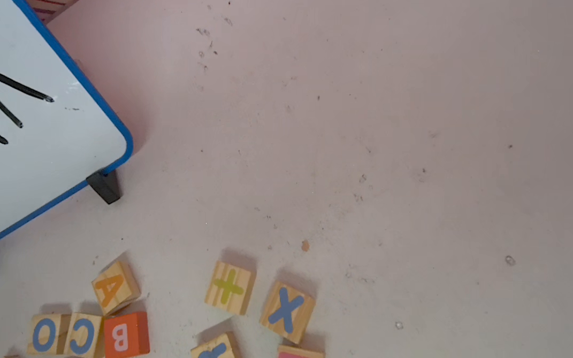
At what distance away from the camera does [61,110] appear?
27.0 centimetres

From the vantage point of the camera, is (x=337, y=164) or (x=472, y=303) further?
(x=337, y=164)

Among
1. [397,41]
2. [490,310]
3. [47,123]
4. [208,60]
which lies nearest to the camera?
[490,310]

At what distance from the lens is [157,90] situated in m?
0.356

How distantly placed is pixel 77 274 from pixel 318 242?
0.217 m

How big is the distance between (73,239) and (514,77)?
1.279 feet

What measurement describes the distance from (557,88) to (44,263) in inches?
17.39

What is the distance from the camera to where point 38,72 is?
0.251 m

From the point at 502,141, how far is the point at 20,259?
1.392 ft

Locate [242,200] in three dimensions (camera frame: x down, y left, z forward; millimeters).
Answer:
(17, 38, 299)

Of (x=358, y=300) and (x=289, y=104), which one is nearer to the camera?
(x=358, y=300)

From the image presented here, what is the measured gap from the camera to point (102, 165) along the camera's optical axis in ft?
0.997

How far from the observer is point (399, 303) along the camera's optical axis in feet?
0.832

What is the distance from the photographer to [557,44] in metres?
0.299

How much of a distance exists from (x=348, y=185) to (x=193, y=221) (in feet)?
0.430

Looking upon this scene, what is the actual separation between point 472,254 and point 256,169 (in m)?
0.167

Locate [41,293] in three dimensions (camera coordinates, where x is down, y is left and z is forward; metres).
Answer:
(0.098, 0.225, 0.301)

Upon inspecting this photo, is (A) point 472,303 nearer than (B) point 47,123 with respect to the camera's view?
Yes

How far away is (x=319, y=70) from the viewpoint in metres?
0.329

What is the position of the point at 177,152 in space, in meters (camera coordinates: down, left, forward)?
(-0.023, 0.103, 0.326)

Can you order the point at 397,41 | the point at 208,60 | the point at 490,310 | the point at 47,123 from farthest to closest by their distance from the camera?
the point at 208,60 → the point at 397,41 → the point at 47,123 → the point at 490,310

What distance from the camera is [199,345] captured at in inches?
9.87

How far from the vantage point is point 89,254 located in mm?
306
